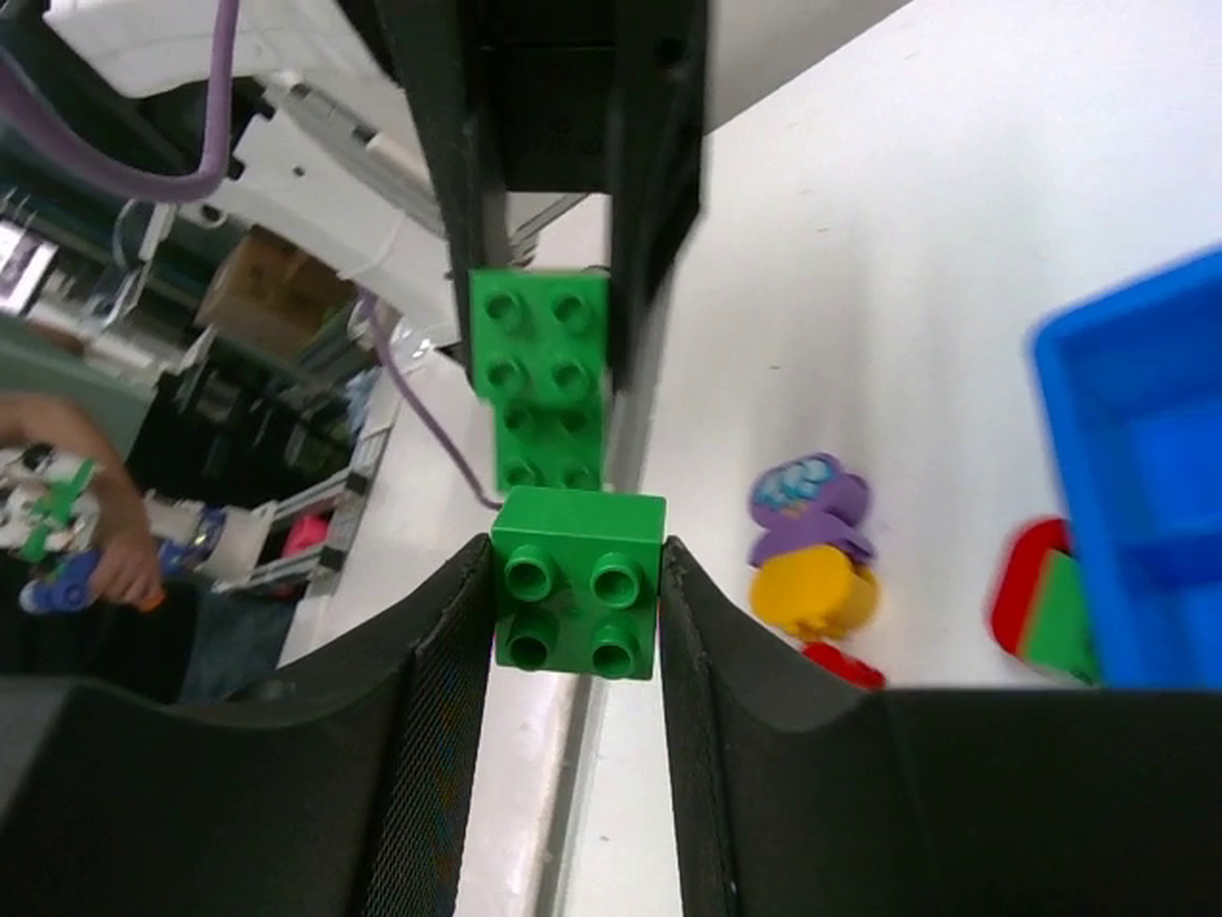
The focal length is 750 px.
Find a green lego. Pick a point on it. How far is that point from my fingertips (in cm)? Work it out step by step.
Where the fingertips would meet: at (579, 553), depth ≈ 14.9 cm
Green lego: at (579, 553), depth ≈ 13.5 cm
Forward = object depth - fingertip depth = 13.5 - 14.9 = -1.4 cm
Right of the fingertips ≈ 0.1 cm
Down from the fingertips ≈ -0.2 cm
Total distance = √(forward² + right² + down²) = √((-1.4)² + 0.1² + (-0.2)²) = 1.4 cm
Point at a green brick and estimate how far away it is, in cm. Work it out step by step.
Pixel: (537, 323)
Opposite edges: (472, 339), (606, 339)
Span in the image = 606 - 472 = 134 px
Physical span ≈ 3.2 cm
Distance from the camera = focal length · physical span / span in the image = 750 · 3.2 / 134 = 17.9 cm
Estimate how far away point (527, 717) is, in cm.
55.8
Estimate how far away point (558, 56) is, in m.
0.203
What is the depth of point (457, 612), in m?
0.107
